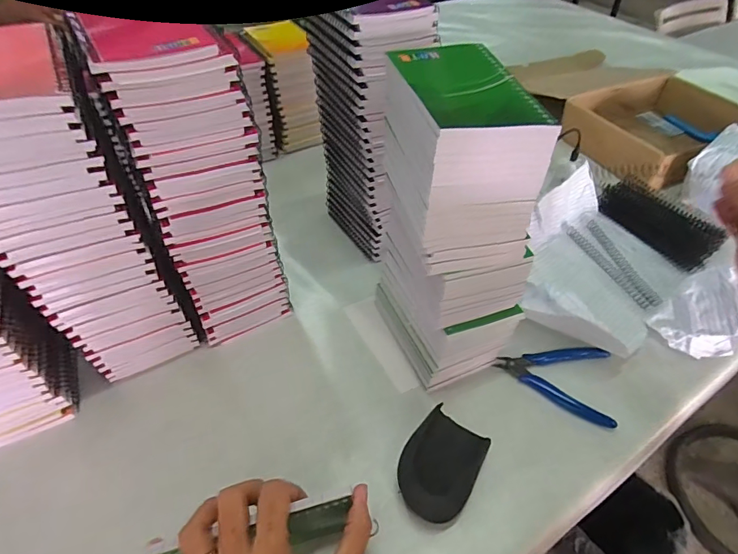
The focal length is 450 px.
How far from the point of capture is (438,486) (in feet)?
1.20

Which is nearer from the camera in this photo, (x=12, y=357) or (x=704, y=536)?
(x=12, y=357)

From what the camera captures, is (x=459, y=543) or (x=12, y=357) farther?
(x=12, y=357)

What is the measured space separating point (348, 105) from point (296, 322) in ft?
0.79

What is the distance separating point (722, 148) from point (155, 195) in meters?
0.69

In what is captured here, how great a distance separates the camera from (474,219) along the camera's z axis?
31.8 centimetres

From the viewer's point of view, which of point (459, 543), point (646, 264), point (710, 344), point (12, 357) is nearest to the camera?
point (459, 543)

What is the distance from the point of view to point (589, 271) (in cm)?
55.1

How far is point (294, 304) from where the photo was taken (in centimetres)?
53.7

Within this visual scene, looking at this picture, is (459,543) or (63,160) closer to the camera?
(63,160)

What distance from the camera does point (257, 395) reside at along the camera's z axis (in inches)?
18.19

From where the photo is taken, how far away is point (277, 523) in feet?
0.96

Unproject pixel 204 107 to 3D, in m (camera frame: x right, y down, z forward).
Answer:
(-0.123, -0.127, 0.351)

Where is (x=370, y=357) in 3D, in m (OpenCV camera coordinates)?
(0.003, 0.086, 0.485)

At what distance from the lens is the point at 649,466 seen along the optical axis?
3.652ft

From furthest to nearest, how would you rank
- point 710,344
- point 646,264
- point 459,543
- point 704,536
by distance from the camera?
point 704,536 → point 646,264 → point 710,344 → point 459,543

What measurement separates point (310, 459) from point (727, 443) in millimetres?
1228

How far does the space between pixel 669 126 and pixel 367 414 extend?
764 mm

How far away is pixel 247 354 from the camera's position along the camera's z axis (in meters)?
0.49

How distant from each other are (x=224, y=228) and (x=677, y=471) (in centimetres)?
130.6

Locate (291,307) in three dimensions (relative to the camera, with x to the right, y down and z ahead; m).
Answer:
(-0.088, 0.035, 0.526)

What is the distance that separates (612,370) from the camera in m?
0.46

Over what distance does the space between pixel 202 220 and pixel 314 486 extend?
0.824 feet
